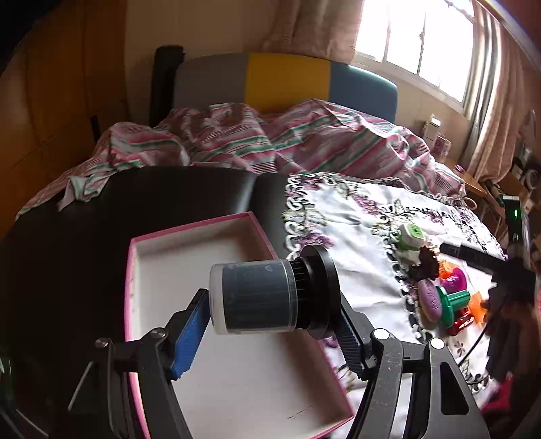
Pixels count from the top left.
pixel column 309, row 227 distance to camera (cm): 35
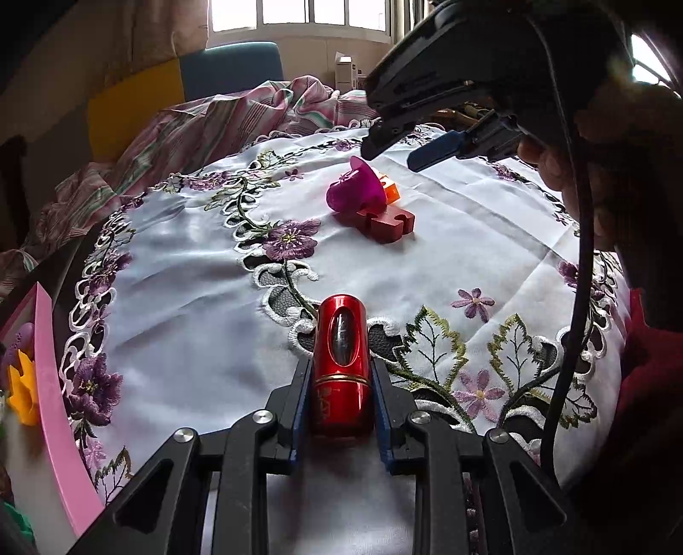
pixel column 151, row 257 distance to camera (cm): 20
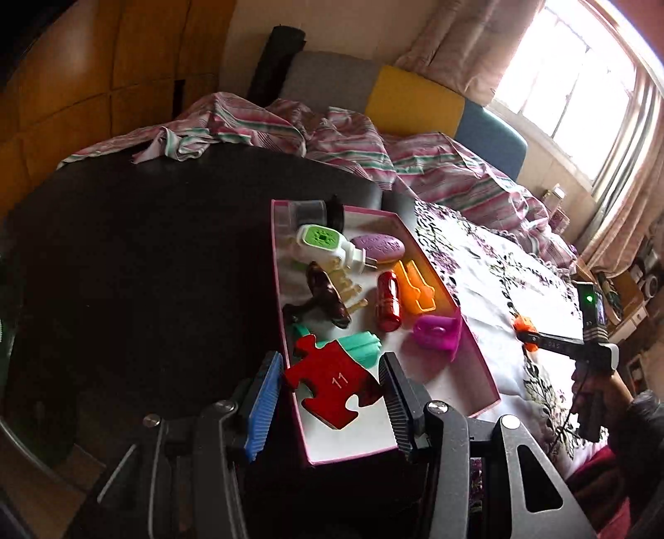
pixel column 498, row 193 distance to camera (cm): 60
